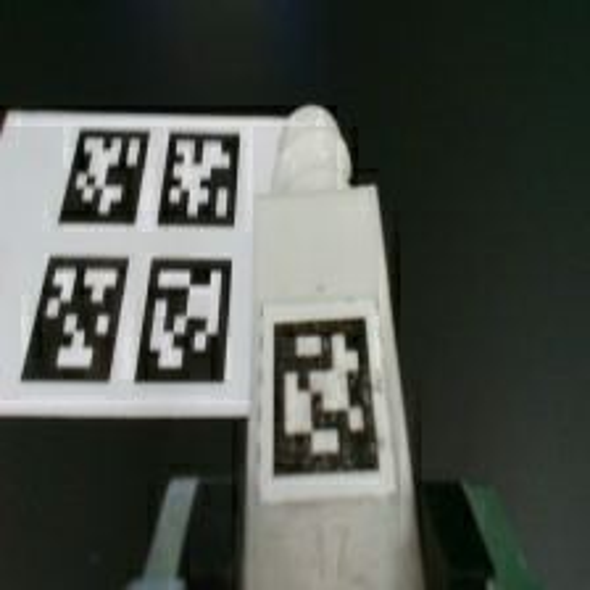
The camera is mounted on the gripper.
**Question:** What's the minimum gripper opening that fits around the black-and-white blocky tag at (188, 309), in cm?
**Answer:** The width across the black-and-white blocky tag at (188, 309) works out to 4.7 centimetres.

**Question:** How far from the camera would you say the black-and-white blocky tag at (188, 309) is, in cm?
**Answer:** The black-and-white blocky tag at (188, 309) has a depth from the camera of 24.1 centimetres.

